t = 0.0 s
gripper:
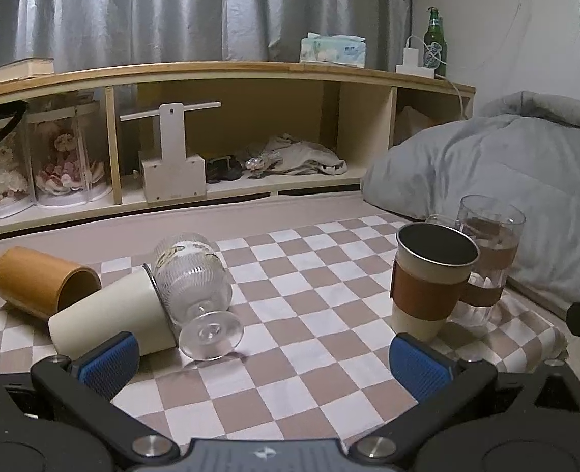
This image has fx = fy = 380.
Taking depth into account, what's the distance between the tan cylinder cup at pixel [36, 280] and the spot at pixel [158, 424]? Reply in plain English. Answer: Straight-line distance, the tan cylinder cup at pixel [36, 280] to the spot at pixel [158, 424]: 7.5 inches.
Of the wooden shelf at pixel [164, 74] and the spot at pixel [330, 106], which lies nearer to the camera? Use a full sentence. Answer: The wooden shelf at pixel [164, 74] and the spot at pixel [330, 106] differ in depth, and the closer of them is the wooden shelf at pixel [164, 74].
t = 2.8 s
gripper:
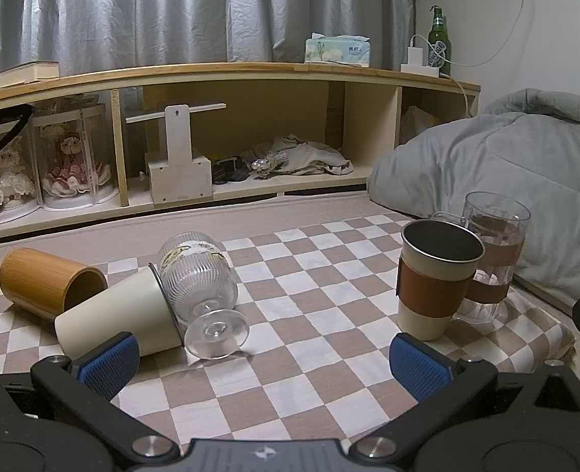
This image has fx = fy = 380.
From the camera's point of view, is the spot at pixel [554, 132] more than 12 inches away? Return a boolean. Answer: true
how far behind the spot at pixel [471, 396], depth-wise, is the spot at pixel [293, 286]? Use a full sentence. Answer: The distance from the camera to the spot at pixel [293, 286] minus the distance to the spot at pixel [471, 396] comes out to 14.7 inches.
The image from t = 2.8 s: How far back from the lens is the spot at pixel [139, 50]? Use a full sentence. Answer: The image puts the spot at pixel [139, 50] at a depth of 35.8 inches.
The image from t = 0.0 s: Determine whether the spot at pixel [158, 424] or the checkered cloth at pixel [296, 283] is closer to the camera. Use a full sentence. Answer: Checking the spot at pixel [158, 424] against the checkered cloth at pixel [296, 283], the one with less depth is the spot at pixel [158, 424].
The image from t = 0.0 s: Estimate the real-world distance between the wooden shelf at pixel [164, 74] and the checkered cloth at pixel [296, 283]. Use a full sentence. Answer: The direct distance between the wooden shelf at pixel [164, 74] and the checkered cloth at pixel [296, 283] works out to 20.0 inches.
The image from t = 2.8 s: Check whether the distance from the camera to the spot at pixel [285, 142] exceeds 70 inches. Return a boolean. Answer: false
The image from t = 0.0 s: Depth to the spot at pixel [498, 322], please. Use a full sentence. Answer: As far as I can tell, the spot at pixel [498, 322] is 15.6 inches from the camera.
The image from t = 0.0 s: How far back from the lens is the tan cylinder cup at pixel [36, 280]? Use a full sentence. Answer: The distance between the lens and the tan cylinder cup at pixel [36, 280] is 12.4 inches.
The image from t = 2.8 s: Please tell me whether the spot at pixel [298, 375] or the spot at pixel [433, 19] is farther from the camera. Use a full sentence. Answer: Out of the spot at pixel [298, 375] and the spot at pixel [433, 19], the one further from the camera is the spot at pixel [433, 19].
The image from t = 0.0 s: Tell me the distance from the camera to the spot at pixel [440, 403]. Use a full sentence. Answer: The depth of the spot at pixel [440, 403] is 2.9 inches.
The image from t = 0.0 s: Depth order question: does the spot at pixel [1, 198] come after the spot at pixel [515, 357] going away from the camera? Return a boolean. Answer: true
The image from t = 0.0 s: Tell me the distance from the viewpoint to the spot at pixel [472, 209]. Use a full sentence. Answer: The distance between the camera and the spot at pixel [472, 209] comes out to 15.5 inches.
